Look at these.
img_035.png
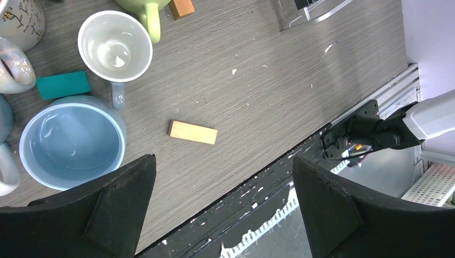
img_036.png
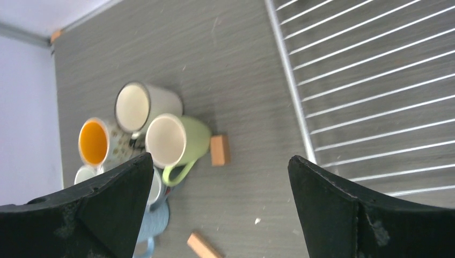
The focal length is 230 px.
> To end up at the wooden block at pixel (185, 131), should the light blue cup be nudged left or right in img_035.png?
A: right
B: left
A
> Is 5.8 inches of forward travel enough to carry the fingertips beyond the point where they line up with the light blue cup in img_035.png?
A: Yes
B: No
A
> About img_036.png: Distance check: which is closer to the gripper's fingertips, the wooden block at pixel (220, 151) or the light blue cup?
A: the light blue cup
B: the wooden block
B
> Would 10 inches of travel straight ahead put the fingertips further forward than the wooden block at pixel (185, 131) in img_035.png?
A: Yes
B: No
A
